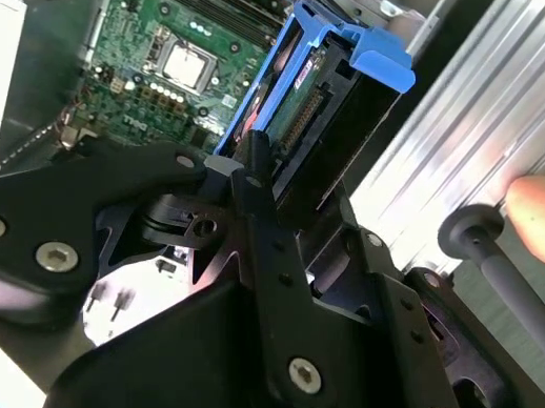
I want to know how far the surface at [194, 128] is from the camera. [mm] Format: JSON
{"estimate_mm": 453}
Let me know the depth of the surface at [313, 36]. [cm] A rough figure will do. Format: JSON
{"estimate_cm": 15}
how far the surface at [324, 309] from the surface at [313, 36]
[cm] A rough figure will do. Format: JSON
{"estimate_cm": 10}
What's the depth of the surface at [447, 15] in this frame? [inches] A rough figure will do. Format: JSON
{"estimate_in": 10}
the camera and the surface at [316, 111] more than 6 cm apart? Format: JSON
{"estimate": true}
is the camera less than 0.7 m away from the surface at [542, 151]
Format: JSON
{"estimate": true}
